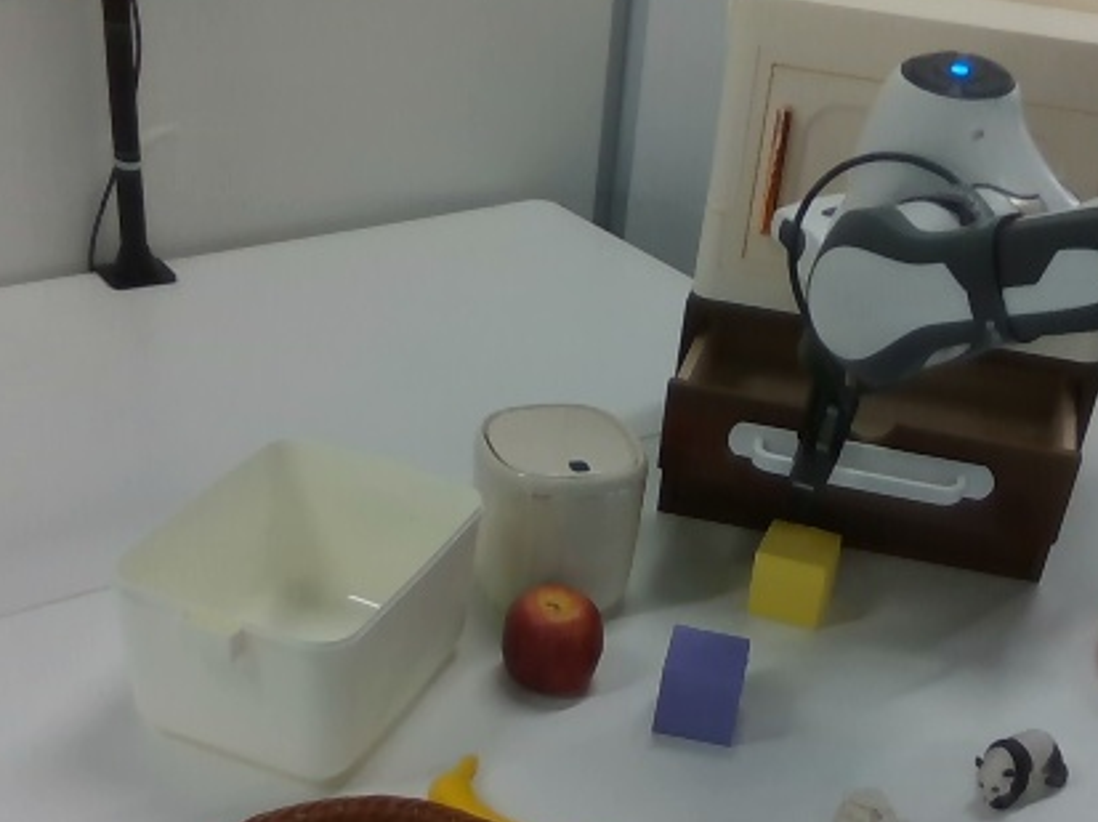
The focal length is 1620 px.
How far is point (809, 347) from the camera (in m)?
1.116
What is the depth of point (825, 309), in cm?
93.2
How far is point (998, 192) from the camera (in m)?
0.949
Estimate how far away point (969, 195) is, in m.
0.942
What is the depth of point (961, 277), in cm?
85.7
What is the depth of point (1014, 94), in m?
0.959
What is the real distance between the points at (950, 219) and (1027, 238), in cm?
10.4
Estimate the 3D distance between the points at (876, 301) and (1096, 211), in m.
0.141
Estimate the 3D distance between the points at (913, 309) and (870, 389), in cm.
22.9
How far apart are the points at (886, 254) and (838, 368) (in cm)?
21.3
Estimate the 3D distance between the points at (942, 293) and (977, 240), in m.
0.036
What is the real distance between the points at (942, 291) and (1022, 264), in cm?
5.4
